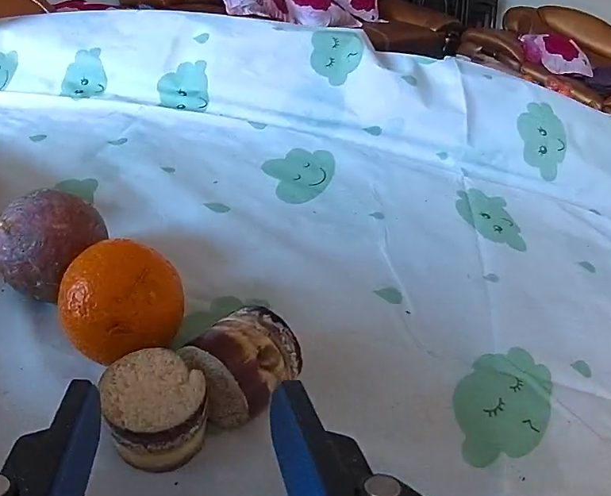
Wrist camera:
Operator: Which one is more in the foreground, the point at [136, 151] or the point at [142, 30]?
Robot: The point at [136, 151].
Operator: Please tell me the depth of the point at [169, 295] as seen from the camera.
Robot: Roughly 16.5 cm.
Operator: Could you estimate how far the point at [300, 110] is from the camera?
Robot: Roughly 36.0 cm.
Operator: How far is the point at [142, 30] from the point at [274, 317]?
Robot: Roughly 32.6 cm.
Operator: The point at [201, 282] is how far from the camera?
Robot: Roughly 21.4 cm.
Operator: From where the camera stands, is the point at [518, 1] or the point at [274, 317] closer?
Robot: The point at [274, 317].
